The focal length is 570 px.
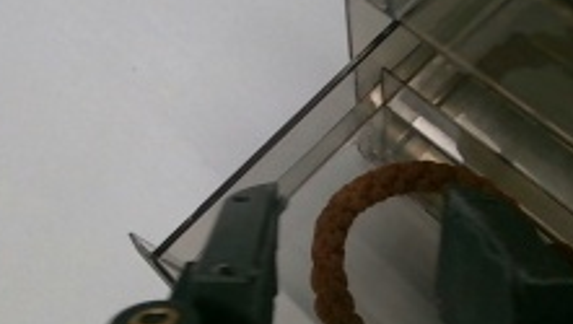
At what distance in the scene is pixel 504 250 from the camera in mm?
75

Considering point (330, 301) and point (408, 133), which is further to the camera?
point (408, 133)

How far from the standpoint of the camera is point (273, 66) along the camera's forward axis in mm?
200

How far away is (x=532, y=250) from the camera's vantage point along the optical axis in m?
0.075

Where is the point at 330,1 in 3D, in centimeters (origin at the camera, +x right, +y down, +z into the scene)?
(1.6, -5.9, 20.9)

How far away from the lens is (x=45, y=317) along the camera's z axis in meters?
0.175

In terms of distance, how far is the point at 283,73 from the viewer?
198 millimetres

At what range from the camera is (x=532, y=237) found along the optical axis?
3.11 inches

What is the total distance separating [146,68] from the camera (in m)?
0.208

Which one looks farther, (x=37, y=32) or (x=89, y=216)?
(x=37, y=32)

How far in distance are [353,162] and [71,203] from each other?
0.095m

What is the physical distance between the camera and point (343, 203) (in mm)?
111

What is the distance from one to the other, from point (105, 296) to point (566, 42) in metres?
0.147

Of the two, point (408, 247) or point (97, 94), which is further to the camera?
point (97, 94)

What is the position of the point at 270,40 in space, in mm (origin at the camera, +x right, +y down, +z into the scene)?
(-5, -44, 205)

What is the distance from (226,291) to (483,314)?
0.121 ft

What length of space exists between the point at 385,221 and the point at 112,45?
12.3 centimetres
